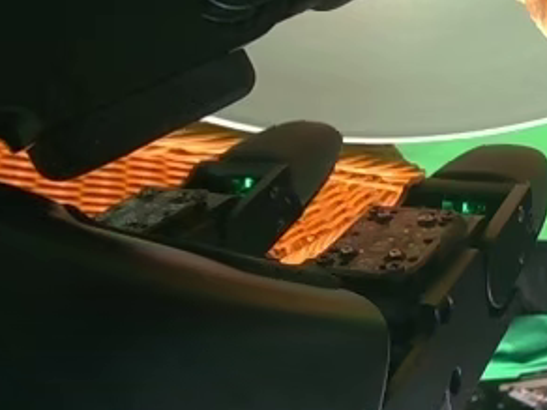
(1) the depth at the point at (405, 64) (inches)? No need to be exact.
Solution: 11 inches
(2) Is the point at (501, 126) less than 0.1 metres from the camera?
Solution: no
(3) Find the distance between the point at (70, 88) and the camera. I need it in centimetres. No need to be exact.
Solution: 8 centimetres
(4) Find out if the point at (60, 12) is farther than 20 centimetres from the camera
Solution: no
